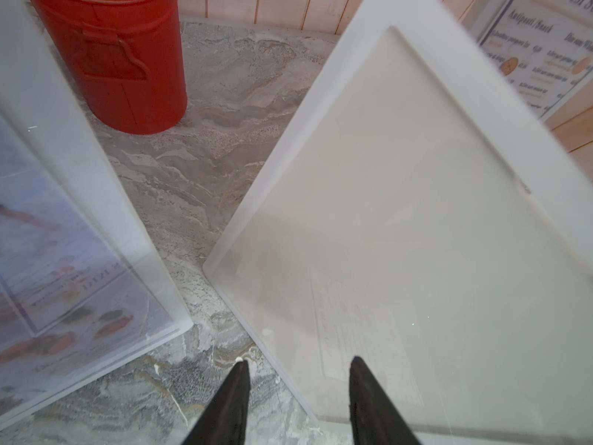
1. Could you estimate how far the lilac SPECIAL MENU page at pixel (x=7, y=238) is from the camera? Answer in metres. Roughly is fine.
0.07 m
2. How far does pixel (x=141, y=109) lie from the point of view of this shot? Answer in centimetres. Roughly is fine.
22 cm
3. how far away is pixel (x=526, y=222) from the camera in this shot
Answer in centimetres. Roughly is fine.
7 cm
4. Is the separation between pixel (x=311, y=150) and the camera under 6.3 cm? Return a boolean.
false
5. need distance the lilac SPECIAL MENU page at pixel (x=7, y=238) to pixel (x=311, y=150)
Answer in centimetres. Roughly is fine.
10 cm
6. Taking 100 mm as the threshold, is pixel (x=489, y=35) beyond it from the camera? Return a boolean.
true
